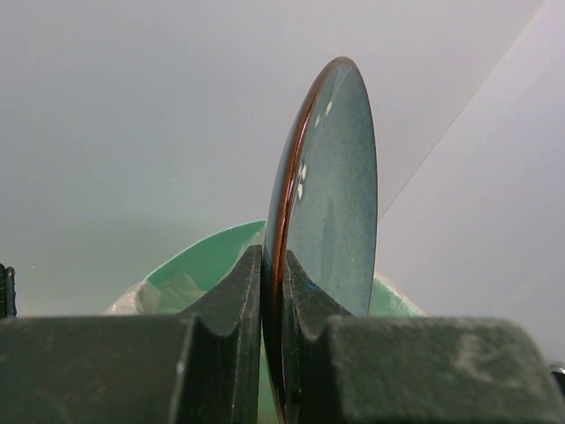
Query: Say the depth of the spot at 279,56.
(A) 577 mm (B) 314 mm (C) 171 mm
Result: (B) 314 mm
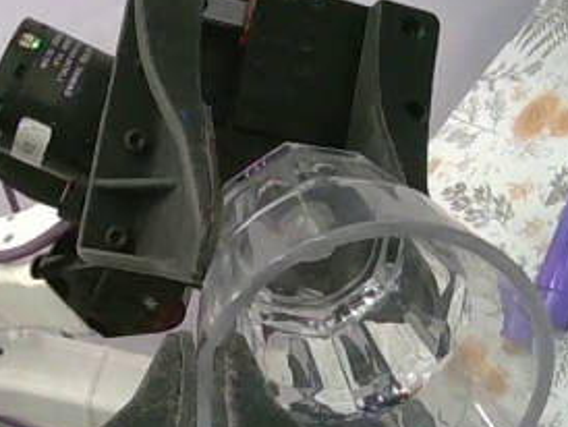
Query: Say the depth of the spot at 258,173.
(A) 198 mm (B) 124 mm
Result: (A) 198 mm
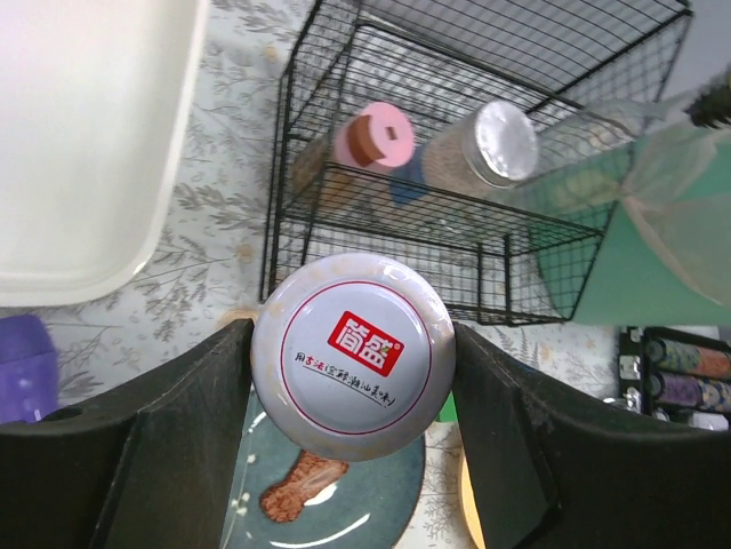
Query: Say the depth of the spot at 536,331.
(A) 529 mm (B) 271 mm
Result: (A) 529 mm
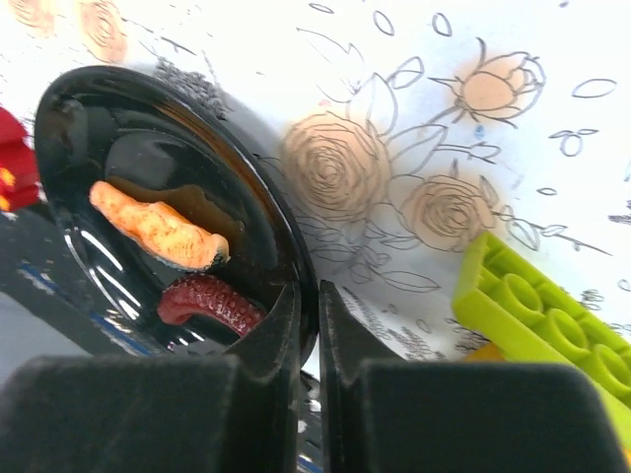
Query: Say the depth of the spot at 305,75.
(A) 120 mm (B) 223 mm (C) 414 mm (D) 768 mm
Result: (A) 120 mm
